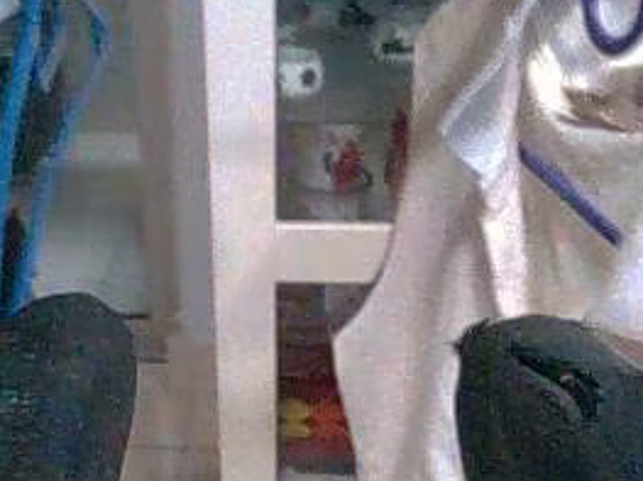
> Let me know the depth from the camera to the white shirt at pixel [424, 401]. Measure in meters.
0.512 meters
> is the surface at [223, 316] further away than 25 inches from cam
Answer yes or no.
yes
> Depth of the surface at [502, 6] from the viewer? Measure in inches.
16.0 inches
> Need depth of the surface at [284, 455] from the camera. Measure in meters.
1.077 meters
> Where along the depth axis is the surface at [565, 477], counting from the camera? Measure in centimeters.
7.8 centimeters
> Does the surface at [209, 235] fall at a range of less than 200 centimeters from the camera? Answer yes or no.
yes
